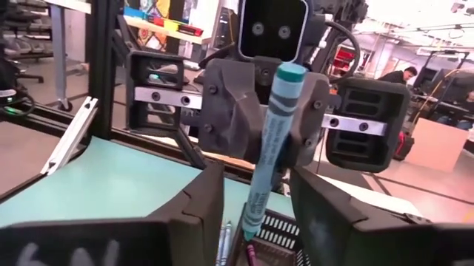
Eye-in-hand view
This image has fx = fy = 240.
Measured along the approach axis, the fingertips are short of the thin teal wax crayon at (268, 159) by 1.0 centimetres.
